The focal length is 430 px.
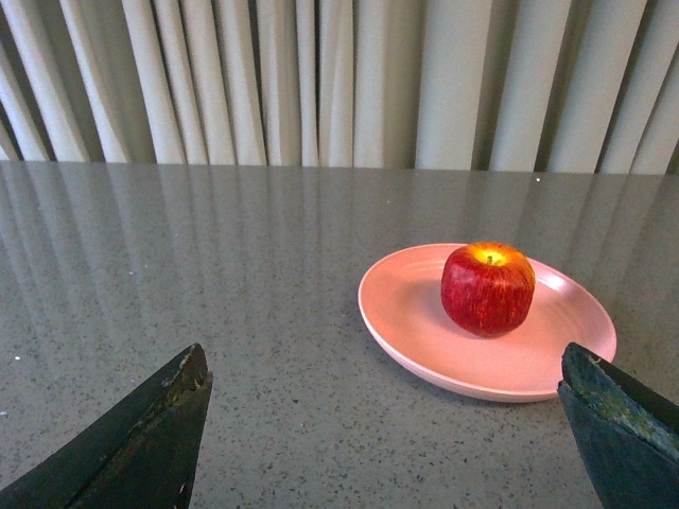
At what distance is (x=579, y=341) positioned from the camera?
32.3cm

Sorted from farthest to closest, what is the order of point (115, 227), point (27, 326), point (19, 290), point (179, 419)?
point (115, 227) > point (19, 290) > point (27, 326) > point (179, 419)

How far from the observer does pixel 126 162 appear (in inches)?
29.74

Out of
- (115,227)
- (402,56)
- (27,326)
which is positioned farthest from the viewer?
(402,56)

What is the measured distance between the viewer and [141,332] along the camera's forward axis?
34.7cm

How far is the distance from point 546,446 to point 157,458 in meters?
0.255

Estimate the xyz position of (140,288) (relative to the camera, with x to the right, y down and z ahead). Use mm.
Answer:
(-190, 27, 403)

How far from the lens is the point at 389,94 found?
2.252ft

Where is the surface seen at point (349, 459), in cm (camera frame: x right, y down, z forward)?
(0.6, 11.7, 24.8)

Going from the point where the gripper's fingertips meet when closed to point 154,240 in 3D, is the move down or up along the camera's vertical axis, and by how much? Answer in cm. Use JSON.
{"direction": "up", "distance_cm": 4.5}

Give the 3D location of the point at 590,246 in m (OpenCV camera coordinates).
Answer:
(0.299, -0.017, 0.500)

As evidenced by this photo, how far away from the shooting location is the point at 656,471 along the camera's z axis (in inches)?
2.83

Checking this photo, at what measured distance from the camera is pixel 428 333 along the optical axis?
0.344 meters

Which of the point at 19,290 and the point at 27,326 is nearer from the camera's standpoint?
the point at 27,326

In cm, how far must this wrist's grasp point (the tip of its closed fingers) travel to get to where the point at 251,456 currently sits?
18.4

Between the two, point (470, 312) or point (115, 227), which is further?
point (115, 227)

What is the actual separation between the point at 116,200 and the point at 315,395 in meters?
0.469

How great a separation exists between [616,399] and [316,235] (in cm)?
44.4

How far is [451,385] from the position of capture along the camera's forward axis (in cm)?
27.4

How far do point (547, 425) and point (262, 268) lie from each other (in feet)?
0.954

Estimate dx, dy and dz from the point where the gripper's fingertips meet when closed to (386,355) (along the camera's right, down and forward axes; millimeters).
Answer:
(28, 52, 226)

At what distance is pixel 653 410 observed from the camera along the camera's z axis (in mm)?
74

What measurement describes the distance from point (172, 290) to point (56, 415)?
0.151 metres

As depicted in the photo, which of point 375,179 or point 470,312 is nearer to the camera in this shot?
point 470,312

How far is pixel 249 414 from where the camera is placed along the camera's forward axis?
27.7 cm

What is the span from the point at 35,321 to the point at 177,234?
0.185 metres

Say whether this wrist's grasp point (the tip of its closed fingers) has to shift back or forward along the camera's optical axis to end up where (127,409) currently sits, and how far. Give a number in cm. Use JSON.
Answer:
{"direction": "back", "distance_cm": 2.7}
